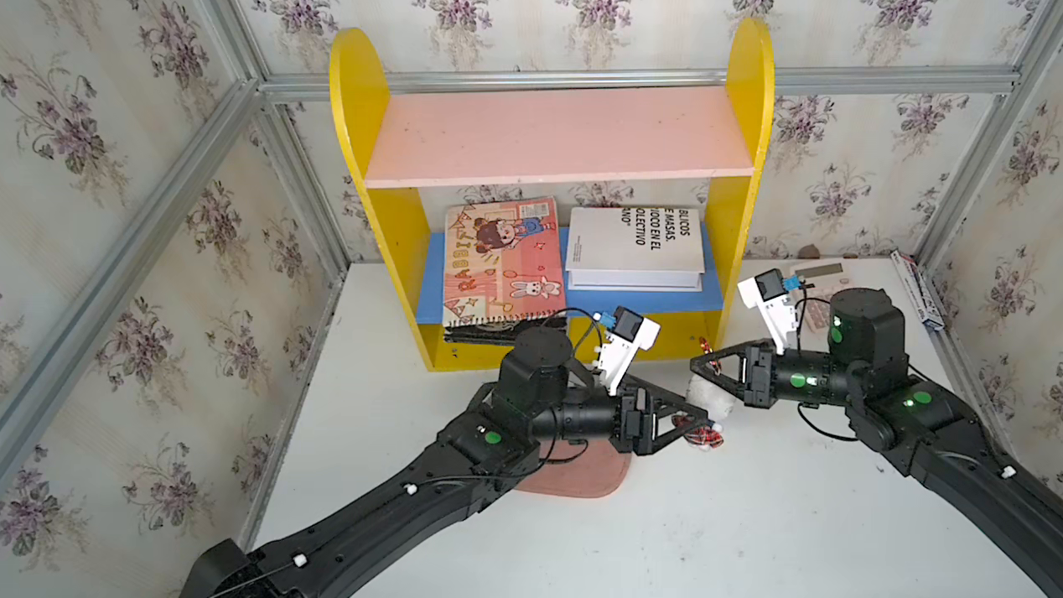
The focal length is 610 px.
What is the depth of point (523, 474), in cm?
59.5
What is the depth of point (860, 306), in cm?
59.4
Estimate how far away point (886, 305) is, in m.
0.589
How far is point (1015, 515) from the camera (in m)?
0.477
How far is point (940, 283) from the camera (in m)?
1.249
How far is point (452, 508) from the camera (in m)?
0.528
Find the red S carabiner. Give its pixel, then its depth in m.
(705, 439), 0.692 m
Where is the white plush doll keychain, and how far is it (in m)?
(719, 405), 0.696 m
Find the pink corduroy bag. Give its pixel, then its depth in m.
(580, 466), 0.908 m
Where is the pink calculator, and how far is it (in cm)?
(817, 313), 113.1 cm
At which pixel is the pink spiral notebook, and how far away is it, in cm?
(504, 263), 102.1 cm
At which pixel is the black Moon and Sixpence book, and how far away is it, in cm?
(483, 332), 108.2 cm
